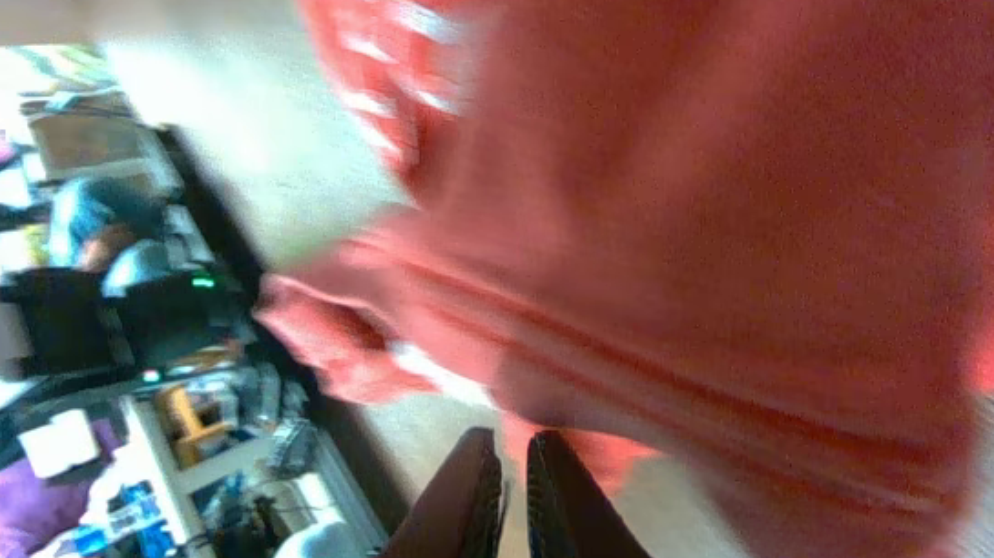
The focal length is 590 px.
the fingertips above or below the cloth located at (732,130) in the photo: below
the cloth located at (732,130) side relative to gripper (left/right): right
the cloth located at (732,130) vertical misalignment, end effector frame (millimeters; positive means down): -41
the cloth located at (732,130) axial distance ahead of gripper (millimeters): 51
